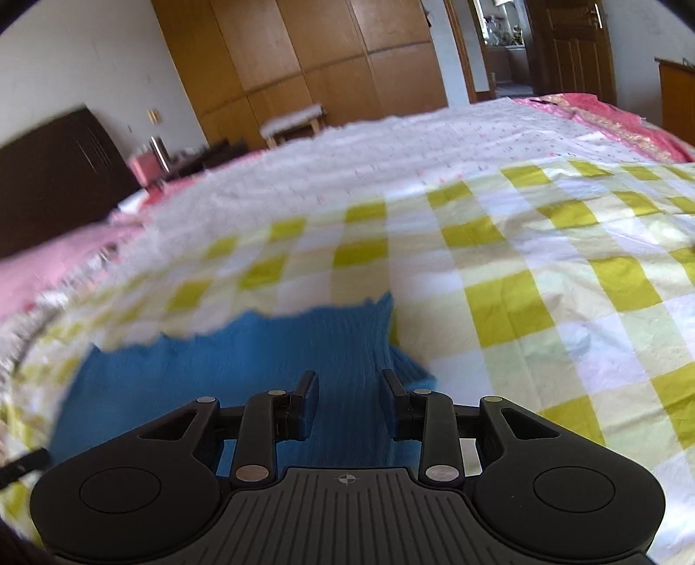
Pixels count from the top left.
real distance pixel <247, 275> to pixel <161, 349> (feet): 0.4
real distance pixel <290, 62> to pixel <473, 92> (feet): 4.7
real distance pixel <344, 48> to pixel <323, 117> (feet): 1.6
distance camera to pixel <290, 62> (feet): 5.3
